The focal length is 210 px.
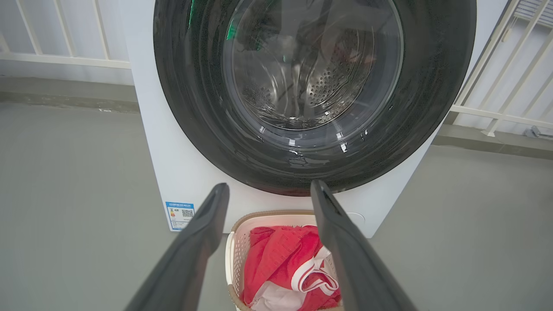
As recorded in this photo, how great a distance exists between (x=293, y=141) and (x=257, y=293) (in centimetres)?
28.9

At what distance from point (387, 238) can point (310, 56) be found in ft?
1.829

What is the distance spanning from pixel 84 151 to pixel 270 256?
76.9 centimetres

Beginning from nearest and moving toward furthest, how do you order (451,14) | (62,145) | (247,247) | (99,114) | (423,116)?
(451,14) → (423,116) → (247,247) → (62,145) → (99,114)

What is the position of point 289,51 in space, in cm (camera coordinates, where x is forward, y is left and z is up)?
(34.5, -2.2, 16.2)

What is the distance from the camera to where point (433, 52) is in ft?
0.987

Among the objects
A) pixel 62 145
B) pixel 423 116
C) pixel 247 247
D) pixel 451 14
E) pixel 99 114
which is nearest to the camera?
pixel 451 14

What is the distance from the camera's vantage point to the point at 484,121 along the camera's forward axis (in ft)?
3.607

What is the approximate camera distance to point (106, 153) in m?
0.735

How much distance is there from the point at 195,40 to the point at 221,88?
0.080m

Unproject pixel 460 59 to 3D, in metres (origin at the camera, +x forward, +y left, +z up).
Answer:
(0.298, -0.271, 0.133)

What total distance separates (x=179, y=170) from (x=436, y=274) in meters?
0.685

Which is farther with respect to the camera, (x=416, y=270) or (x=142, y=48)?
(x=416, y=270)

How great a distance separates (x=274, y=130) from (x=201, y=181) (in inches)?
7.46

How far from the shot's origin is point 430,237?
0.634 meters

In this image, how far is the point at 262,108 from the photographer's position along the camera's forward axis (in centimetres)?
39.7

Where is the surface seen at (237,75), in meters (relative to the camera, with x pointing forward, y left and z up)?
(0.355, 0.064, 0.125)

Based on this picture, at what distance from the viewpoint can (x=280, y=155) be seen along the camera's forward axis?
0.409 m

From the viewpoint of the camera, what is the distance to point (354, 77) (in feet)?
1.201

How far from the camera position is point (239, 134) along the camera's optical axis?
38.3 cm

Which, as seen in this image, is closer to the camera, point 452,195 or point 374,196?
point 374,196

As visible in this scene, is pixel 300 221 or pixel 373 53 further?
pixel 300 221

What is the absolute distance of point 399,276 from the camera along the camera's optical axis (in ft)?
1.674
